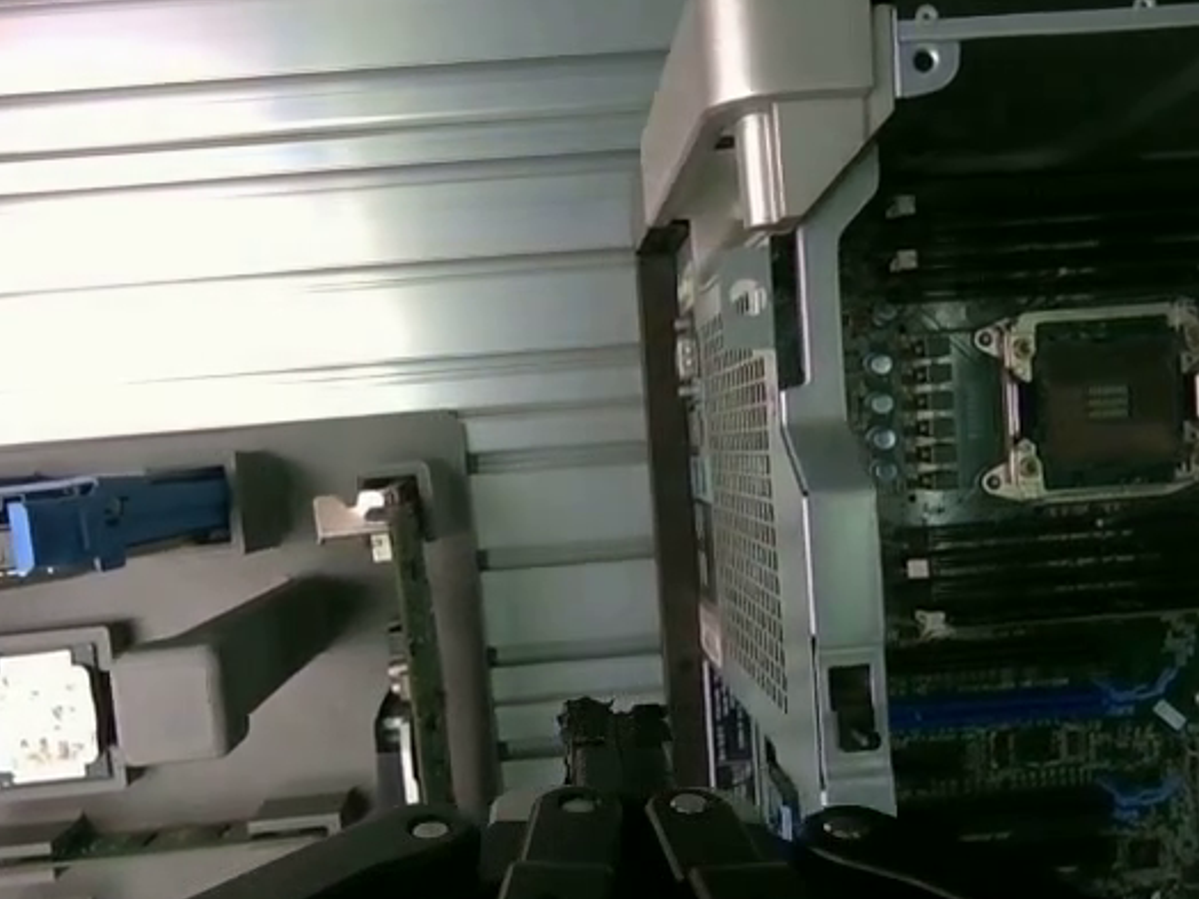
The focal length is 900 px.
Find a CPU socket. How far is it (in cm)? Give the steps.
Position in the image: (1108, 387)
Edges: (1096, 310), (1105, 498)
Span in pixels = √((1105 − 1096)² + (498 − 310)²) = 188 px
Physical span ≈ 7.4 cm
Distance = focal length × physical span / span in pixels = 900 × 7.4 / 188 = 35.4 cm
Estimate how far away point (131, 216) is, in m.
0.36
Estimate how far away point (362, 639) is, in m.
0.36
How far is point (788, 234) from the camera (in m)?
0.22
